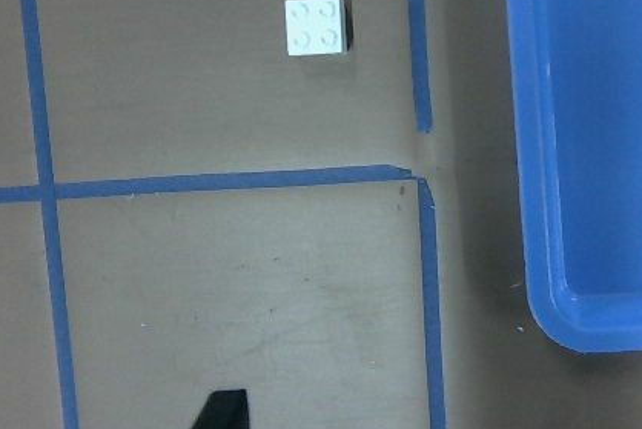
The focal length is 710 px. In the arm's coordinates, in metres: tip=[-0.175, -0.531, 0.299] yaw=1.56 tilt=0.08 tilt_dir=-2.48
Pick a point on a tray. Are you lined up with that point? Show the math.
Tray: pixel (536, 122)
Where the gripper would land: (459, 208)
Gap right in the image ~ 0.044 m
Gap up in the image ~ 0.056 m
Image right, in the arm's axes = (cos(yaw), sin(yaw)) = (cos(1.56), sin(1.56)) = (0.011, 1.000)
Image up, in the arm's axes = (-sin(yaw), cos(yaw)) = (-1.000, 0.011)
Move = gap right * image right + gap up * image up = 0.044 * (0.011, 1.000) + 0.056 * (-1.000, 0.011) = (-0.056, 0.045) m
New position = tip + move = (-0.175, -0.531) + (-0.056, 0.045) = (-0.231, -0.486) m
Length of the move = sqrt((-0.056)**2 + 0.045**2) = 0.072 m
Lined up (within 0.02 m)? 0.072 >= 0.02, so no
